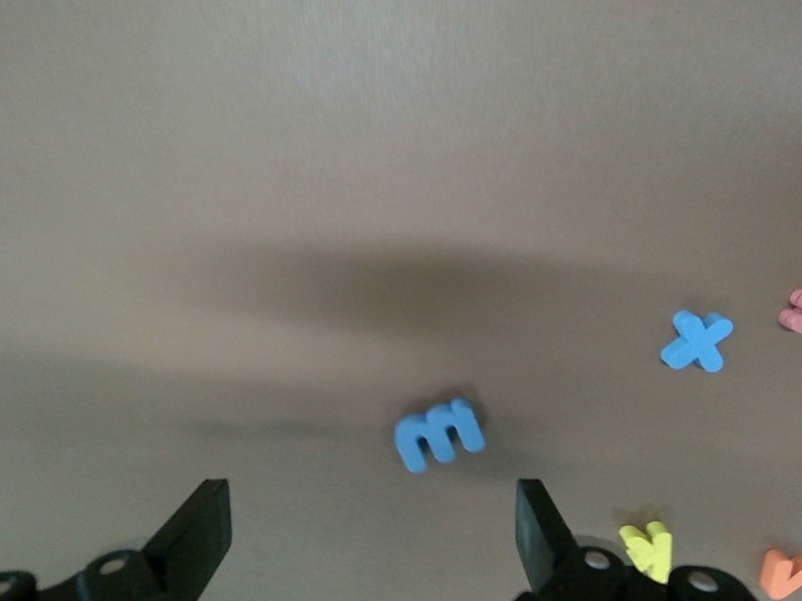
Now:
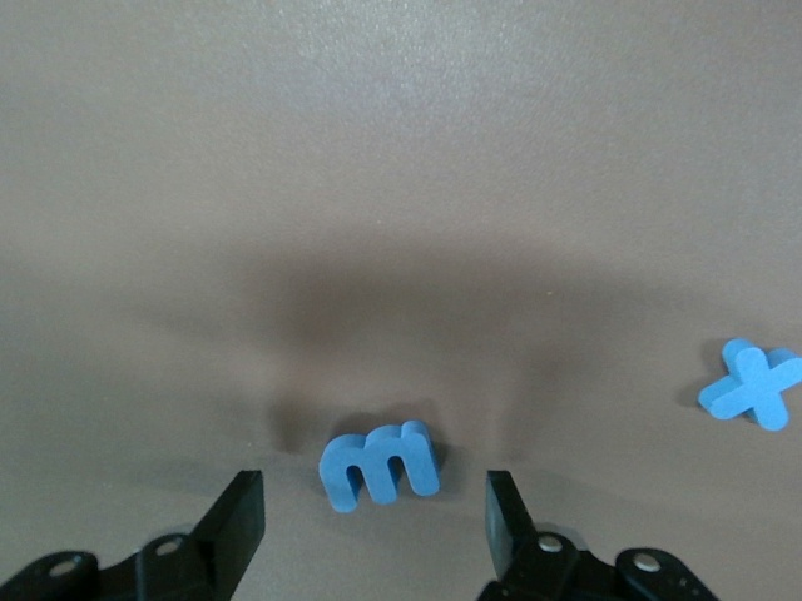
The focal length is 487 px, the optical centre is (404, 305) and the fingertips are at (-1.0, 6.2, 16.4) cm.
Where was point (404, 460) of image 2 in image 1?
[457, 428]
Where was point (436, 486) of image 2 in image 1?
[483, 444]
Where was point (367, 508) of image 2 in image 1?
[435, 467]
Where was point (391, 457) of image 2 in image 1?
[448, 427]
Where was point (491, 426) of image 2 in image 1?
[517, 395]
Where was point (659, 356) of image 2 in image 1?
[629, 329]
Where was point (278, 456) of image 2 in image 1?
[362, 436]
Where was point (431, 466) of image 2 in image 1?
[477, 430]
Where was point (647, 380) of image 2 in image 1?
[623, 347]
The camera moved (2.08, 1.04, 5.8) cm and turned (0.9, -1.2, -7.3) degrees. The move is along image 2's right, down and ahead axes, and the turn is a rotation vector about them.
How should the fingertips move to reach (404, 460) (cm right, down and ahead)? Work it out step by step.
Match in image 1: (457, 428)
Lens distortion: small
Without the rotation = (457, 428) rotated by (-0.9, 1.2, 7.3) degrees = (451, 443)
Parallax in x = 451 − 404 = 47 px
Pixels from centre = 451 − 404 = 47 px
Depth = (focal length × move right − pixels from centre × move ahead) / parallax = (487 × 2.08 − 47 × 5.8) / 47 = (1012.96 − 272.6) / 47 = 740.36 / 47 = 15.8 cm
Right of the camera = (x − centre x) × depth / focal length = (404 − 404) × 15.8 / 487 = 0.0 cm
Down from the camera = (y − centre y) × depth / focal length = (460 − 305) × 15.8 / 487 = 5.0 cm
From the fingertips = (right, down, depth) − fingertips = (0.0, 5.0, 15.8) − (-1.0, 6.2, 16.4) = (1.0, -1.2, -0.6) cm
Between the fingers? maybe
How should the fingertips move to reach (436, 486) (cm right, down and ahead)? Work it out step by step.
Match in image 1: (483, 444)
Lens distortion: small
Without the rotation = (483, 444) rotated by (-0.9, 1.2, 7.3) degrees = (475, 462)
Parallax in x = 475 − 436 = 39 px
Pixels from centre = 475 − 404 = 71 px
Depth = (focal length × move right − pixels from centre × move ahead) / parallax = (487 × 2.08 − 71 × 5.8) / 39 = (1012.96 − 411.8) / 39 = 601.16 / 39 = 15.4 cm
Right of the camera = (x − centre x) × depth / focal length = (436 − 404) × 15.4 / 487 = 1.0 cm
Down from the camera = (y − centre y) × depth / focal length = (486 − 305) × 15.4 / 487 = 5.7 cm
From the fingertips = (right, down, depth) − fingertips = (1.0, 5.7, 15.4) − (-1.0, 6.2, 16.4) = (2.0, -0.5, -1.0) cm
Between the fingers? maybe
